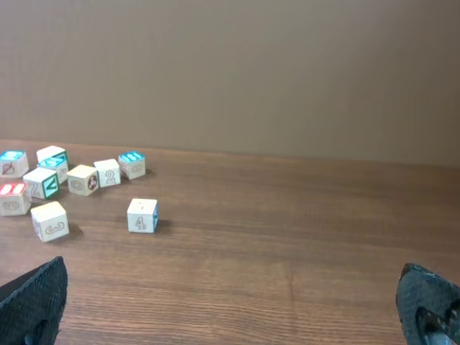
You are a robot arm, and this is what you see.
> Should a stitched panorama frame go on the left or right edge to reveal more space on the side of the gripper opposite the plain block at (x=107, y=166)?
right
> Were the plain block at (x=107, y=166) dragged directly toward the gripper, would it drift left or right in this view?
right
